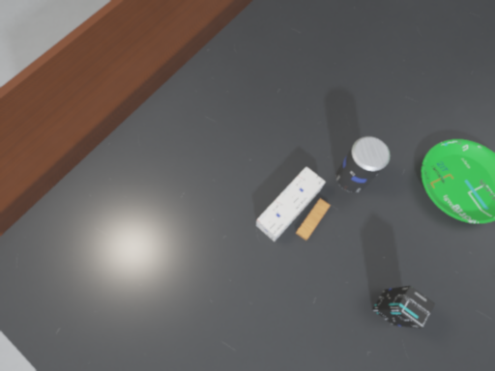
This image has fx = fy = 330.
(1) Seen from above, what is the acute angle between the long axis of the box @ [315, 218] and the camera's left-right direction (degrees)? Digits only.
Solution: 54
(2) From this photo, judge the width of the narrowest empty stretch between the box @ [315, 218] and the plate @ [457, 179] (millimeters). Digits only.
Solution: 192
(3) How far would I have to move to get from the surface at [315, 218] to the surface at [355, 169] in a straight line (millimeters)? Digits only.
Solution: 124
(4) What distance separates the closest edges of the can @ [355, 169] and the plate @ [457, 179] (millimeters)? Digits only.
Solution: 101
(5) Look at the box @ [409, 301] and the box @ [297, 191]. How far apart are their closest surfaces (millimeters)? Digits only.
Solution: 209
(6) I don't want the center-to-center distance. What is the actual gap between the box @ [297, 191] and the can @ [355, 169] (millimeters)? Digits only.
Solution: 39
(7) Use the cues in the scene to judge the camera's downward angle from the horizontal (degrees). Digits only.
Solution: 69
